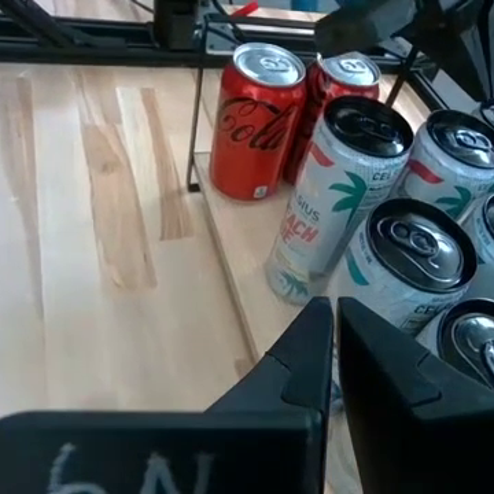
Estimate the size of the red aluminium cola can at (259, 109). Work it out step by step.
Real size ≈ 12.4 cm
Endpoints: (246, 199), (269, 44)
Size in pixels = √((269 - 246)² + (199 - 44)²) = 157 px
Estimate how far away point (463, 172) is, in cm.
25.7
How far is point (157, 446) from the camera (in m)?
0.04
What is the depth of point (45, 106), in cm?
48.1
